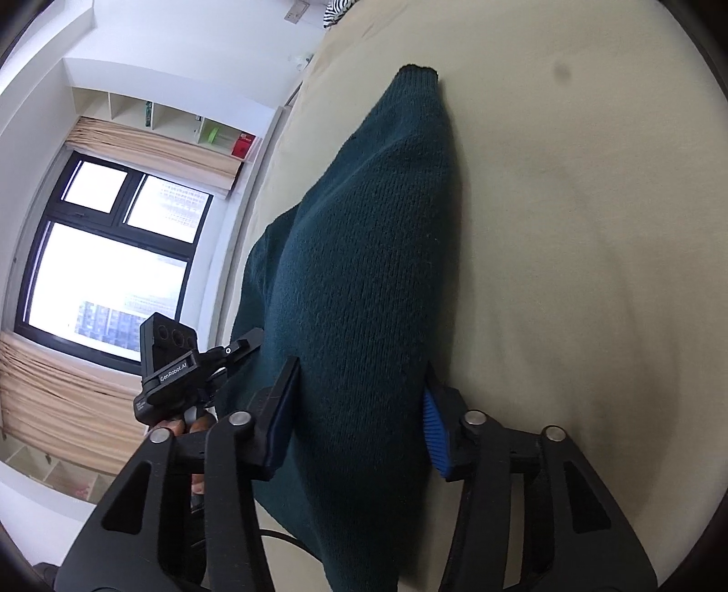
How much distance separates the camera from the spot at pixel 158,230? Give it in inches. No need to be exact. 71 inches
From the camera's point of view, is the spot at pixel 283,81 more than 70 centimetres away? yes
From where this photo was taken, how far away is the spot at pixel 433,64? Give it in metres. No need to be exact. 0.19 metres
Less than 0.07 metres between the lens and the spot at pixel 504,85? no
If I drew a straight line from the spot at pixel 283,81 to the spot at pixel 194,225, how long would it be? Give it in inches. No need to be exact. 52 inches
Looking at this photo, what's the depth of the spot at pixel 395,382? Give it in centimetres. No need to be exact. 10 centimetres
